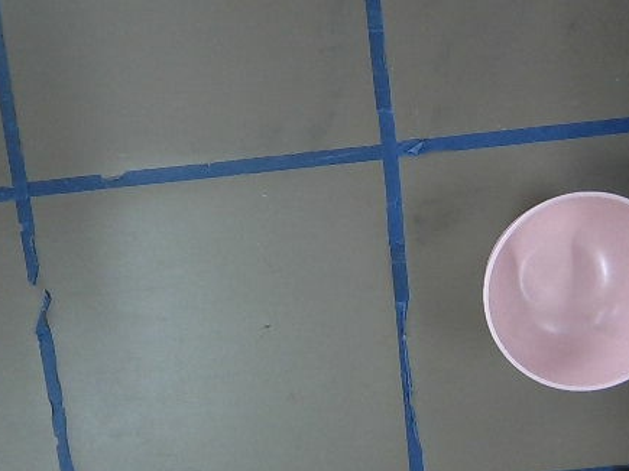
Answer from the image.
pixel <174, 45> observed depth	43.5 centimetres
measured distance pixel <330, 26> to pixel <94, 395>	29.5 centimetres
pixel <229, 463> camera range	47.1 centimetres
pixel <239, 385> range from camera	46.3 centimetres
